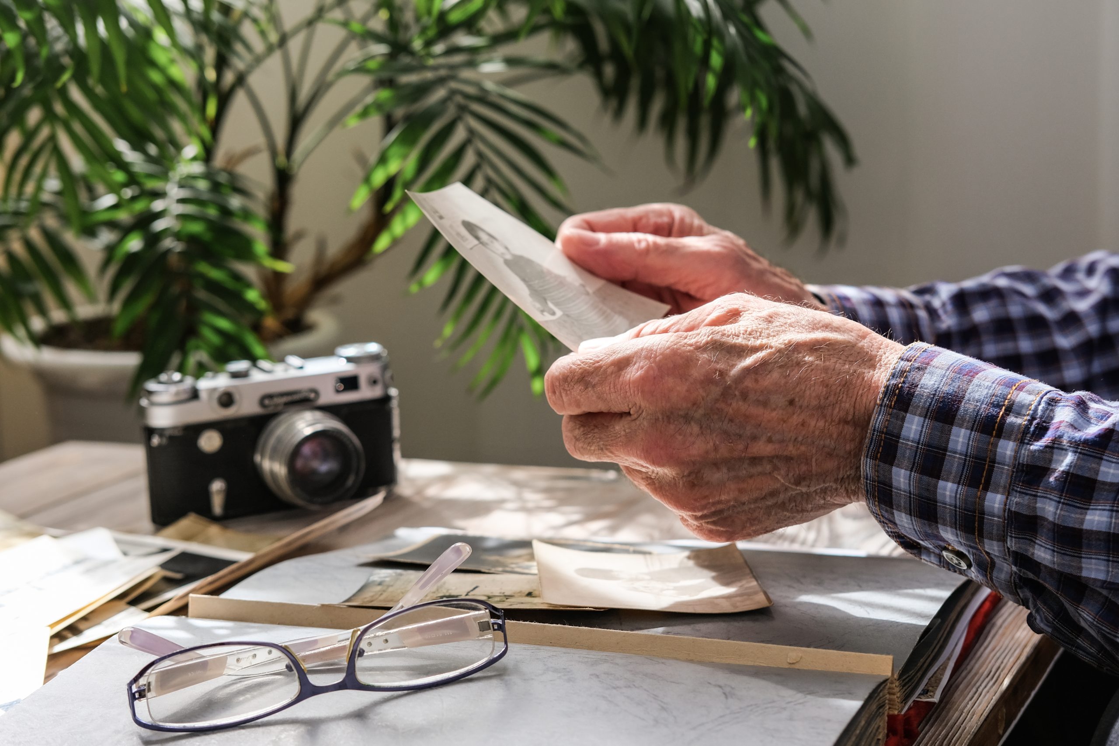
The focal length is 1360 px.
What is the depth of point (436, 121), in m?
0.824
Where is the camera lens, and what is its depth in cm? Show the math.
Pixel: (310, 458)
Edge pixels: (258, 442), (362, 474)
Apparent span = √((362 − 258)² + (474 − 442)²) = 109 px
True span ≈ 5.3 cm
Depth = focal length × true span ÷ apparent span = 1360 × 5.3 ÷ 109 = 66.1 cm
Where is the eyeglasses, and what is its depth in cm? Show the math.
Pixel: (318, 660)
Edge pixels: (130, 700), (502, 623)
Apparent span = √((502 − 130)² + (700 − 623)²) = 380 px
True span ≈ 12.5 cm
Depth = focal length × true span ÷ apparent span = 1360 × 12.5 ÷ 380 = 44.7 cm
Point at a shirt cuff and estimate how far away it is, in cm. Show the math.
Pixel: (950, 461)
Edge pixels: (943, 349), (954, 570)
Apparent span = √((954 − 943)² + (570 − 349)²) = 221 px
True span ≈ 7.7 cm
Depth = focal length × true span ÷ apparent span = 1360 × 7.7 ÷ 221 = 47.4 cm
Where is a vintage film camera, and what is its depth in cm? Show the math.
Pixel: (271, 434)
Edge pixels: (148, 459), (396, 412)
Apparent span = √((396 − 148)² + (459 − 412)²) = 252 px
True span ≈ 12.4 cm
Depth = focal length × true span ÷ apparent span = 1360 × 12.4 ÷ 252 = 66.9 cm
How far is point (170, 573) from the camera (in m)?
0.575
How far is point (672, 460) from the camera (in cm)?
50.1
